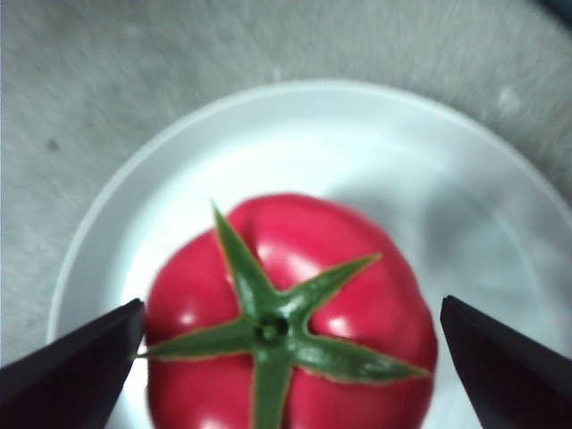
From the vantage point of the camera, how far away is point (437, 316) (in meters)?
0.141

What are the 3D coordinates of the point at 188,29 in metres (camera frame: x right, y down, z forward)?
(-0.045, -0.079, 0.175)

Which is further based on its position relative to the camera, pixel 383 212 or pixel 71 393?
pixel 383 212

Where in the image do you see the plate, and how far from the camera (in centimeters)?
(357, 134), 15.0 centimeters

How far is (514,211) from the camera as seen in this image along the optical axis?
136mm

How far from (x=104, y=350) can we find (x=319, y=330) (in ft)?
0.182

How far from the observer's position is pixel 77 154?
17.6 centimetres

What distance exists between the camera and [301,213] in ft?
0.311

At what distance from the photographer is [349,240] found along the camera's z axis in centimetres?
9.0

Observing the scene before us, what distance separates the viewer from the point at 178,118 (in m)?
0.170

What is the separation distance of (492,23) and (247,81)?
9.8cm

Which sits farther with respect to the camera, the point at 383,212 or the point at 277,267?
the point at 383,212

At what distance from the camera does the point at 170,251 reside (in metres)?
0.159

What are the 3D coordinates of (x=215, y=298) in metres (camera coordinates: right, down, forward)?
(-0.018, 0.019, 0.091)

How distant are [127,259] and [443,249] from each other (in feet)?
0.391

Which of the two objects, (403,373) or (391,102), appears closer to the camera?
(403,373)

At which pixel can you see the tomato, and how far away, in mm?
(286, 313), 86 mm

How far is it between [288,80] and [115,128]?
0.253ft

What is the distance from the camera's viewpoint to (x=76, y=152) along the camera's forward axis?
17.6cm
